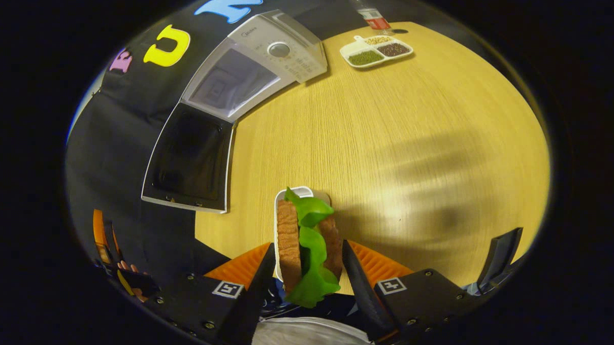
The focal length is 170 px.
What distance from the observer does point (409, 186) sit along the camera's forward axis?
0.167 metres

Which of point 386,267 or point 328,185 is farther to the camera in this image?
point 328,185

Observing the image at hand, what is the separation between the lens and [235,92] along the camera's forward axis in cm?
39.4

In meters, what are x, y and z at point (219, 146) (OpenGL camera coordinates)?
(-0.264, 0.090, -0.434)

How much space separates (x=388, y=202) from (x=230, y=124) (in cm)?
53.7

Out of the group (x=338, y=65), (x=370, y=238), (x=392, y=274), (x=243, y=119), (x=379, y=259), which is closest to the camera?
(x=392, y=274)

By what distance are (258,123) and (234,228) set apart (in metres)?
0.319

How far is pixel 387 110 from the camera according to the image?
0.210 meters

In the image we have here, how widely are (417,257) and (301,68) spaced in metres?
0.426

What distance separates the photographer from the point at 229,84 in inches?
13.93

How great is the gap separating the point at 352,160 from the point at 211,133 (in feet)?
1.422

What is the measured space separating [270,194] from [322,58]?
1.220 ft

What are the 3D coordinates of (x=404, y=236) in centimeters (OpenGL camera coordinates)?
(11.4, -8.4, -15.1)

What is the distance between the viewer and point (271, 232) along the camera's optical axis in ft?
0.893

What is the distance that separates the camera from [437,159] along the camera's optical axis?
0.497ft

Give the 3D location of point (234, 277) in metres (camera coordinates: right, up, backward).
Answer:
(-0.045, -0.074, -0.073)

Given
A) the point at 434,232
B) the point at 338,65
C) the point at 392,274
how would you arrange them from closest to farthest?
1. the point at 392,274
2. the point at 434,232
3. the point at 338,65

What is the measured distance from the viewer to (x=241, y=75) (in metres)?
0.329

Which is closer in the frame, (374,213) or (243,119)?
(374,213)

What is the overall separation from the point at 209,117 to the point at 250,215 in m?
0.389

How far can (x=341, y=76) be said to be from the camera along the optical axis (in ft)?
0.949

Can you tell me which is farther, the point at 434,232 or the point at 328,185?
the point at 328,185

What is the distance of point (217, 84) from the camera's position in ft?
1.099
